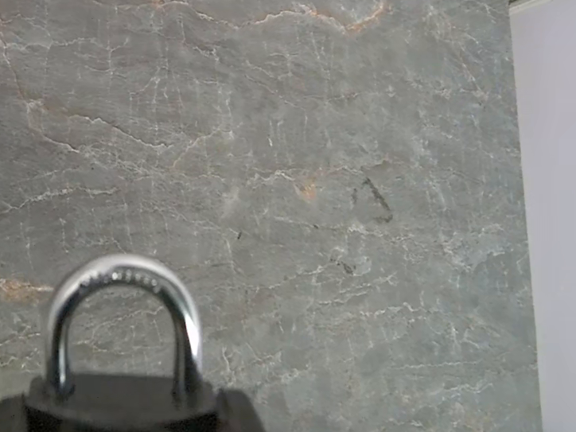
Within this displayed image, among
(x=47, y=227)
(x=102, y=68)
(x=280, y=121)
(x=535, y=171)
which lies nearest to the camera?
(x=47, y=227)

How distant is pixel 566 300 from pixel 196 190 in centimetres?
43.0

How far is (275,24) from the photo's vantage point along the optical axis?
0.443 m

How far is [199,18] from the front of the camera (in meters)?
0.388

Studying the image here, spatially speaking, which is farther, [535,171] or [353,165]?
[535,171]

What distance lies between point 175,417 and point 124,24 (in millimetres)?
306

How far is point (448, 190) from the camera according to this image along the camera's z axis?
1.901 ft

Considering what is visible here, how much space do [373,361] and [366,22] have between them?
0.897ft

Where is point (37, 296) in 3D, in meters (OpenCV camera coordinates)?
(-0.139, 0.045, 0.287)

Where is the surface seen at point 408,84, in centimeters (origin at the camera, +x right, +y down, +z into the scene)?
(10.5, -11.9, 55.7)

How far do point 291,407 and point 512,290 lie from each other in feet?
0.996

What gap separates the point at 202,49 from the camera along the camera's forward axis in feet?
1.269

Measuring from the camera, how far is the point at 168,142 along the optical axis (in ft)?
1.177

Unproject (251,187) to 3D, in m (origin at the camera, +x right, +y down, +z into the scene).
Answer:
(-0.028, -0.020, 0.408)

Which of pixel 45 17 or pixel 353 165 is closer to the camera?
pixel 45 17

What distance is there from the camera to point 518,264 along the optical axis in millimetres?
643

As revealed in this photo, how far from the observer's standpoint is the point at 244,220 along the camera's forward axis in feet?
1.313

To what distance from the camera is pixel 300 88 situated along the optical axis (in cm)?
45.5

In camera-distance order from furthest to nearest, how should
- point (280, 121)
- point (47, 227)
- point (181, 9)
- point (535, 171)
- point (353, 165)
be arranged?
point (535, 171)
point (353, 165)
point (280, 121)
point (181, 9)
point (47, 227)

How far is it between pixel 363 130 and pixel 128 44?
234 mm

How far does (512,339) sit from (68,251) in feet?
1.497

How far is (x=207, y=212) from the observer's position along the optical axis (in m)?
0.377
